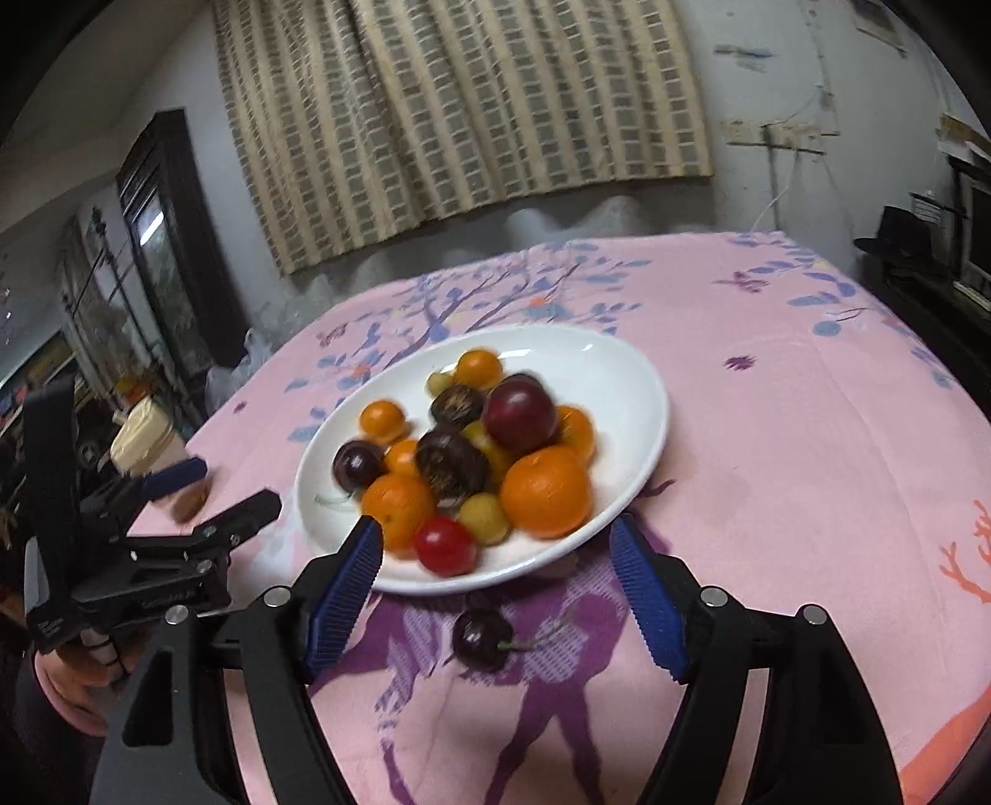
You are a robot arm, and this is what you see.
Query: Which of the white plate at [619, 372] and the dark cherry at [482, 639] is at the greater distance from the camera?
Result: The white plate.
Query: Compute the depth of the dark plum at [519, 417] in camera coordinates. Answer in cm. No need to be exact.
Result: 18 centimeters.
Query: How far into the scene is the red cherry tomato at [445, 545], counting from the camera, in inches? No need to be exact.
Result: 6 inches.
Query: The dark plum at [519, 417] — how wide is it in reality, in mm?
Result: 35 millimeters.
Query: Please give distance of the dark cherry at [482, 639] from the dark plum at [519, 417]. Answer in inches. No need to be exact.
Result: 4 inches.
